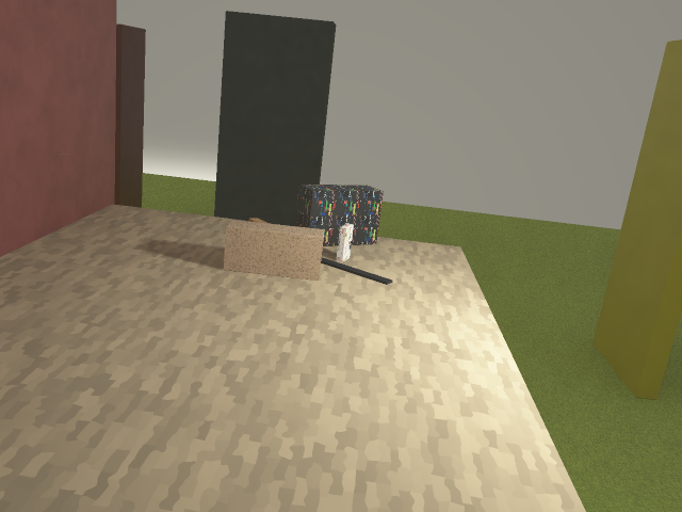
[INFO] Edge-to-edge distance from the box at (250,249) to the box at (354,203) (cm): 13.8
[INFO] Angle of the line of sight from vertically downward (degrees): 74
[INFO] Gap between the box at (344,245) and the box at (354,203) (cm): 6.6
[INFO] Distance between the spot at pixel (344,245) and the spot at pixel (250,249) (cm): 19.0
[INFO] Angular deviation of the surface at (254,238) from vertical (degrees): 0
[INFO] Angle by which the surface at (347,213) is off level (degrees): 90
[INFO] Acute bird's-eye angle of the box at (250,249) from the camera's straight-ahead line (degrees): 89
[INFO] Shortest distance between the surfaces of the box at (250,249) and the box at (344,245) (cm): 7.3
